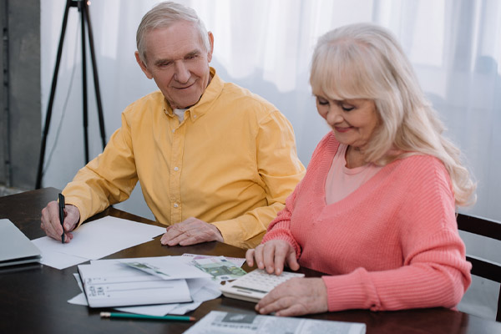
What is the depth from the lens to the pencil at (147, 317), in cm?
106.3
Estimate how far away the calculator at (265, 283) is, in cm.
118.0
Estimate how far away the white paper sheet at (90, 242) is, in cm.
154.8
